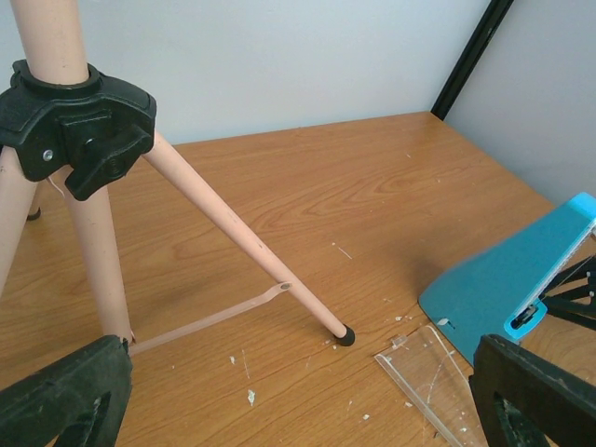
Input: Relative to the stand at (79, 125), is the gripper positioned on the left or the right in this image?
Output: Right.
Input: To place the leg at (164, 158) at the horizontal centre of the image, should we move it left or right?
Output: Right.
